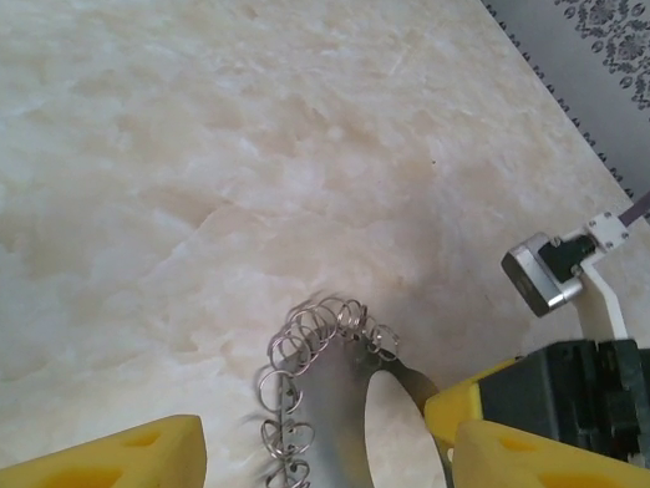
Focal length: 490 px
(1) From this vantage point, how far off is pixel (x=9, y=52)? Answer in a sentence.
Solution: The depth of pixel (x=9, y=52) is 0.294 metres.
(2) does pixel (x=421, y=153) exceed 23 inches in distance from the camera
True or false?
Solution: False
